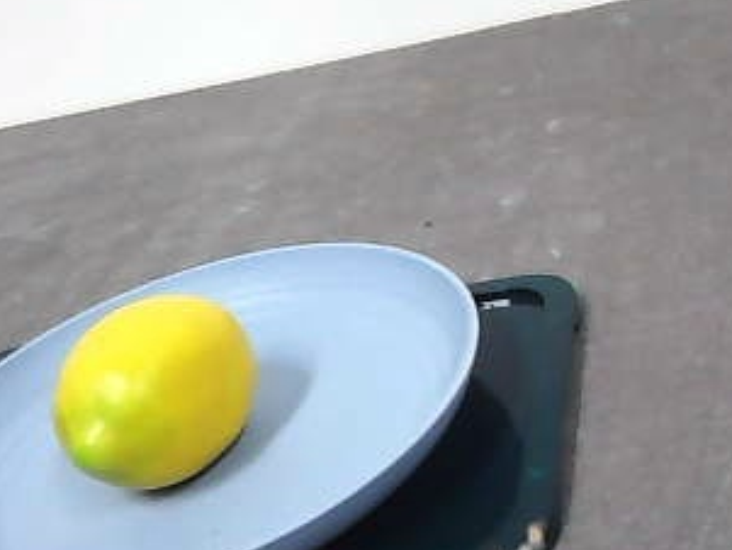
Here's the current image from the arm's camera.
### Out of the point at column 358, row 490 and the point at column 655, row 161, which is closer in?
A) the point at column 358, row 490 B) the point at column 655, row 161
A) the point at column 358, row 490

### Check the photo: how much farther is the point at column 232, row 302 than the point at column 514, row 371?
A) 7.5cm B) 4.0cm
A) 7.5cm

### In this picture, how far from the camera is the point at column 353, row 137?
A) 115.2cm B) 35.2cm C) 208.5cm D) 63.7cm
D) 63.7cm

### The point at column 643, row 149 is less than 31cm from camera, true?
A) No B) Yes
A) No

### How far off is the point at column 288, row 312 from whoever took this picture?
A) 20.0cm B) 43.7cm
B) 43.7cm

